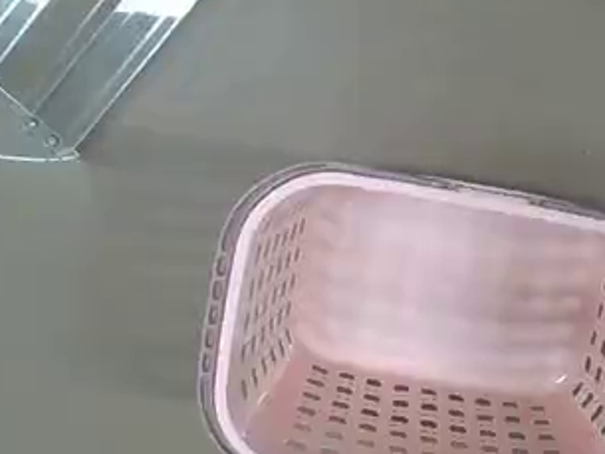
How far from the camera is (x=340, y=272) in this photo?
0.62m

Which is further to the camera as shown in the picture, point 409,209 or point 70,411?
point 70,411

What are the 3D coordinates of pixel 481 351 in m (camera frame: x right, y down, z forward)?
(0.145, 0.102, 0.612)

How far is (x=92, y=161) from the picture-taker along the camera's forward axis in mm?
635

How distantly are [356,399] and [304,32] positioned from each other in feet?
0.92

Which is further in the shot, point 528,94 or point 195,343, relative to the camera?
point 195,343

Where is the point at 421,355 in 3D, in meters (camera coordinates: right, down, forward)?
(0.097, 0.105, 0.619)

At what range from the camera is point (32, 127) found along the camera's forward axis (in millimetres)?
633

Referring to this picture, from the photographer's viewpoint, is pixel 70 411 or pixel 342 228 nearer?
pixel 342 228

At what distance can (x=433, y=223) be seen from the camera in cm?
59.9

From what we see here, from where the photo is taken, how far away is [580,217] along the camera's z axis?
427 mm

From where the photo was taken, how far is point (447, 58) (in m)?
0.59

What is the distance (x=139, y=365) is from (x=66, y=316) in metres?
0.07

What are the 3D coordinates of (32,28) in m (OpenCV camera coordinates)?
(-0.201, -0.150, 0.620)

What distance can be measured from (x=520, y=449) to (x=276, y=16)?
0.37 m

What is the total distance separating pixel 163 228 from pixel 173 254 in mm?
22

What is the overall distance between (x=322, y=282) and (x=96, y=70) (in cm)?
23.8

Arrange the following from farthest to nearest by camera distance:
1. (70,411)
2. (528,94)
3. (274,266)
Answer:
(70,411) > (528,94) > (274,266)

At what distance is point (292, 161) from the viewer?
24.18 inches

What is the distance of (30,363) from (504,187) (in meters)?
0.41

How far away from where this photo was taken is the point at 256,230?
17.83 inches

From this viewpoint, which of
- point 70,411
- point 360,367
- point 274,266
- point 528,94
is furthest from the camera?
point 70,411

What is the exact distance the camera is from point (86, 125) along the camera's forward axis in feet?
2.06
